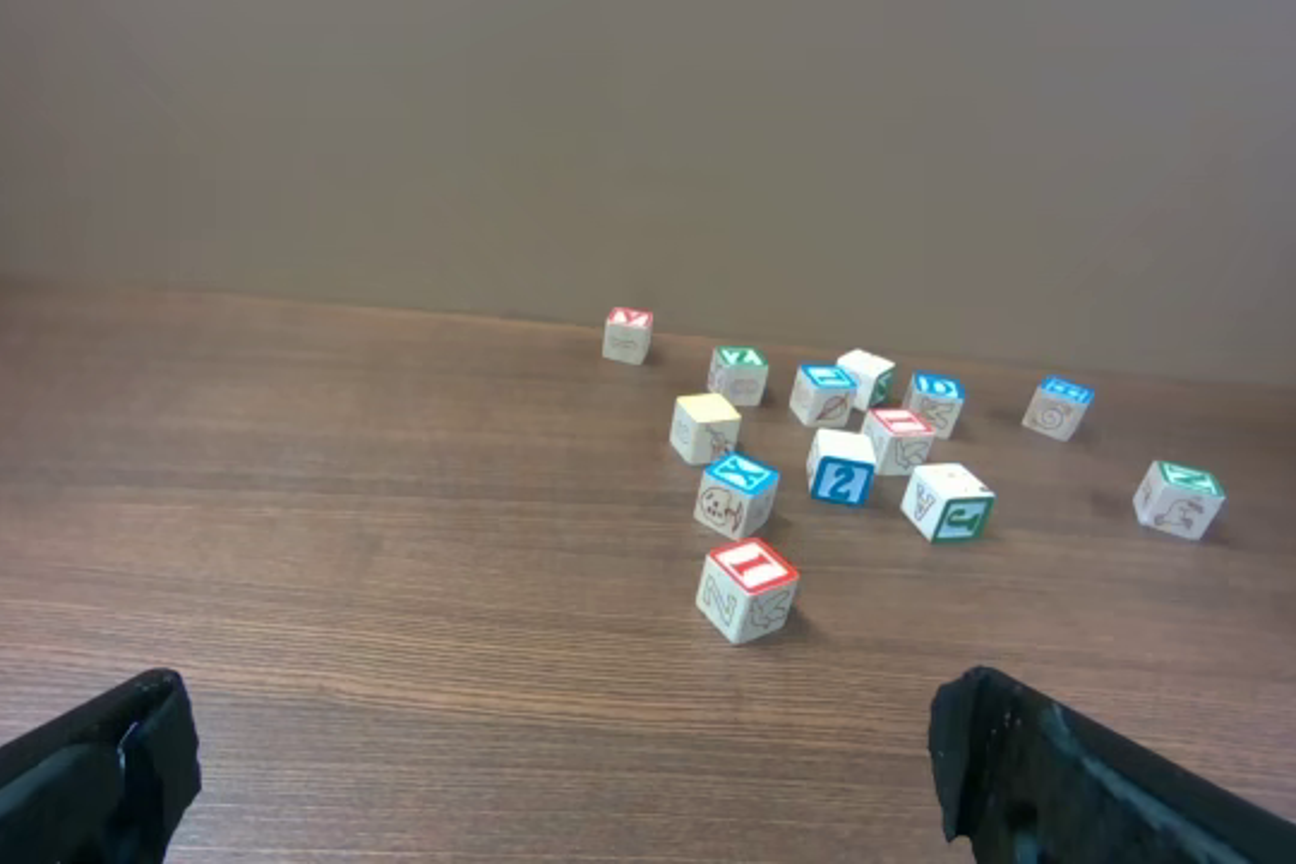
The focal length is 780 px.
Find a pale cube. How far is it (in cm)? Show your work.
Pixel: (750, 579)
Edges: (709, 552), (782, 625)
Span in the image = sqrt((782 - 709)^2 + (625 - 552)^2) = 103 px
True span: about 4.6 cm
Distance = focal length * true span / span in the image = 780 * 4.6 / 103 = 34.8 cm
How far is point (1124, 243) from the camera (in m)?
0.59
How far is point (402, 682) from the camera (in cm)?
30.3
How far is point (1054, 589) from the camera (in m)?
0.39
